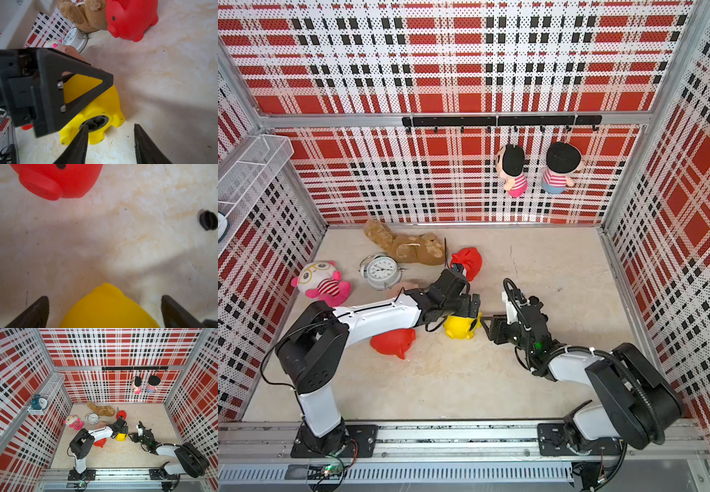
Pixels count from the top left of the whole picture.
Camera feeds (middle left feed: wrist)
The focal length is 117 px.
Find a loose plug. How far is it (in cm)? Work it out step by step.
Position in the image: (209, 220)
Opposite edges: (207, 210), (209, 230)
Span in the image = sqrt((209 - 207)**2 + (230 - 210)**2) = 20 px
Physical span ~ 3.4 cm
Distance = focal length * physical span / span in the image = 117 * 3.4 / 20 = 19.9 cm
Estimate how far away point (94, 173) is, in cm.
12.2
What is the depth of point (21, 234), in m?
0.152
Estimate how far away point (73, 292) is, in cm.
15.2
